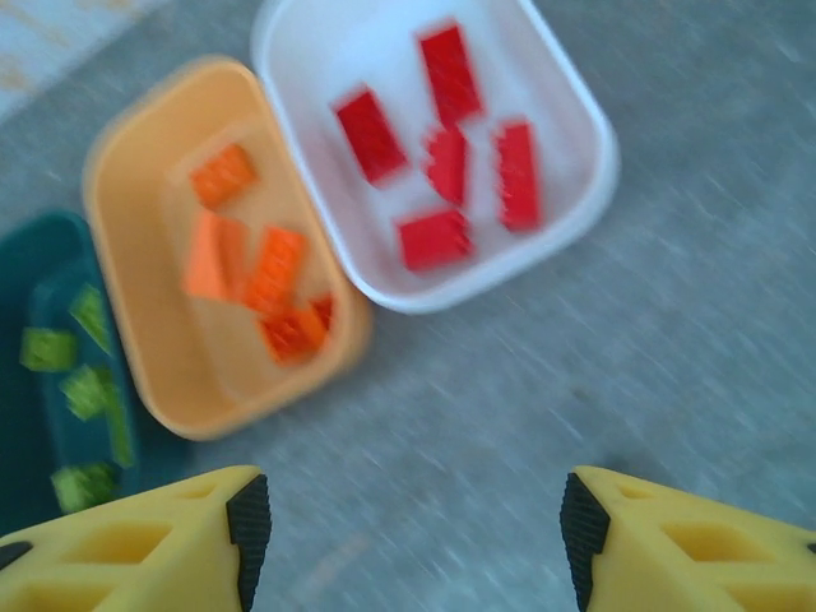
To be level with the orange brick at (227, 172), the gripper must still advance 32.2 centimeters.
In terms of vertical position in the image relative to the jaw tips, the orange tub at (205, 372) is further up.
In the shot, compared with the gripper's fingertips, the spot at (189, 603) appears lower.
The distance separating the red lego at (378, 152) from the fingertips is 28.6 centimeters.
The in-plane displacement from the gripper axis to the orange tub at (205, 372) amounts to 15.9 centimeters to the left and 14.3 centimeters down.
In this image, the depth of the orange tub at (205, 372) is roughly 38.0 centimeters.
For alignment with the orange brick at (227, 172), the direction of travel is left.
